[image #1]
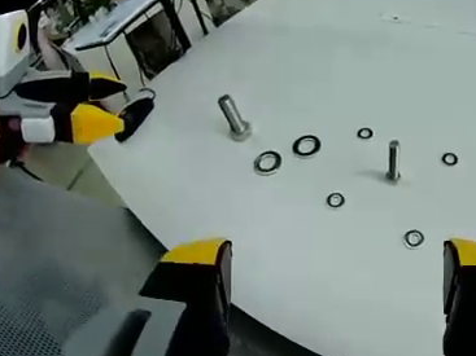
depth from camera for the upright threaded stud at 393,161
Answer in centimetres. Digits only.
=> 23.0
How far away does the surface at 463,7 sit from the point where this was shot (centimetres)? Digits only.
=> 37.5
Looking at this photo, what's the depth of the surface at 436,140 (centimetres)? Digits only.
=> 25.6
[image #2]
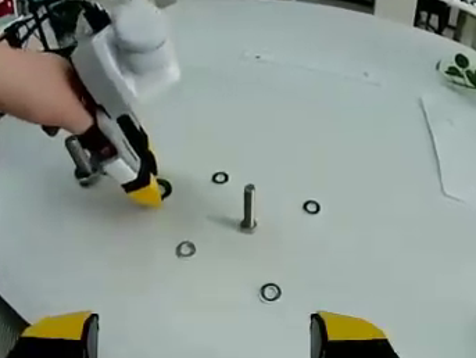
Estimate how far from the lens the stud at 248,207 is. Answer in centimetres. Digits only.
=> 26.7
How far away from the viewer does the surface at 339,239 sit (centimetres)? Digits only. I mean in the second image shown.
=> 28.3
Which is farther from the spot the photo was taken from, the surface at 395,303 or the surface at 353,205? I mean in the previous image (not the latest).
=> surface at 353,205
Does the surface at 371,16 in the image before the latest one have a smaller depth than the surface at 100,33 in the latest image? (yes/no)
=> no
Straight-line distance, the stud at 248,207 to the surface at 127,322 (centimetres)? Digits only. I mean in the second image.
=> 15.3
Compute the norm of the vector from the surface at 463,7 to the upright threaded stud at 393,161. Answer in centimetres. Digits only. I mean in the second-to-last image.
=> 53.6
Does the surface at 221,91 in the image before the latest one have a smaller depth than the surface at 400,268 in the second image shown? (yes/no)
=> no
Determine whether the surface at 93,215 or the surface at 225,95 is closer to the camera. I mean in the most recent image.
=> surface at 93,215
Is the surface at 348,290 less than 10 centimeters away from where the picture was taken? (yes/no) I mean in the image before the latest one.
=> no
